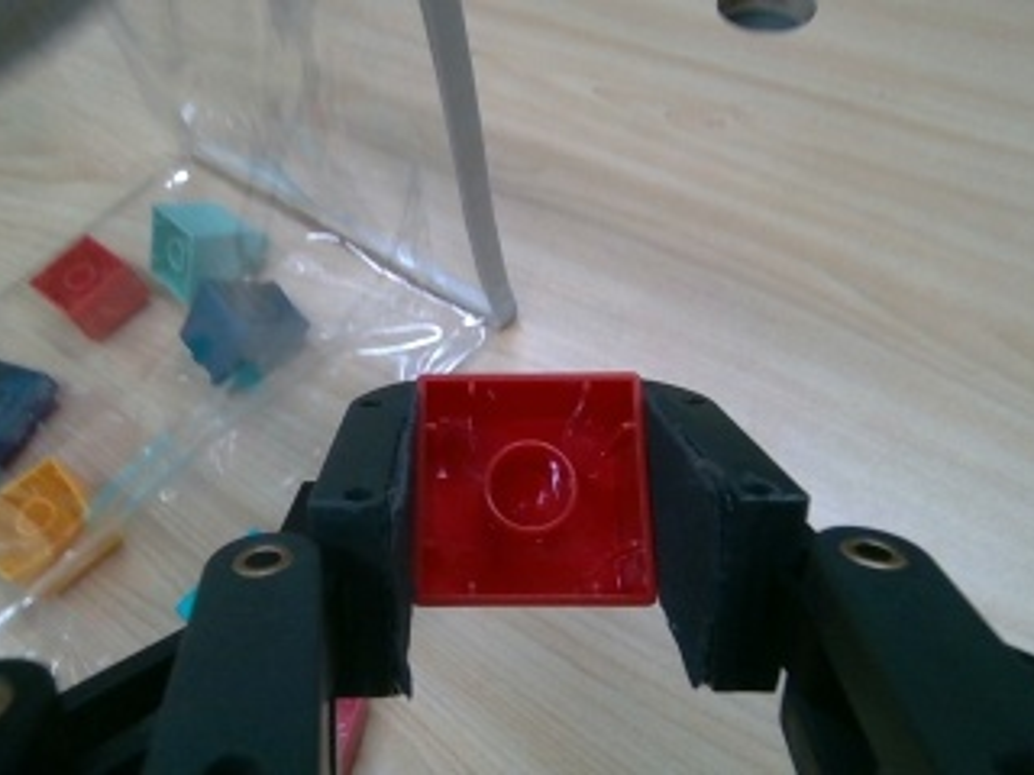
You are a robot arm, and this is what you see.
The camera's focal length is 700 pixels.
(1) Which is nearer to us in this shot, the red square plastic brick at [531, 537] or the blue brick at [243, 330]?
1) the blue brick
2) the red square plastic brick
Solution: 2
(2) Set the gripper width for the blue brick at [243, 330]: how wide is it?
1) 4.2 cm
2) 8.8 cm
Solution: 1
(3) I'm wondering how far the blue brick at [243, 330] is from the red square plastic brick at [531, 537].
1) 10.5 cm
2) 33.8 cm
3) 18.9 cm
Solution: 3
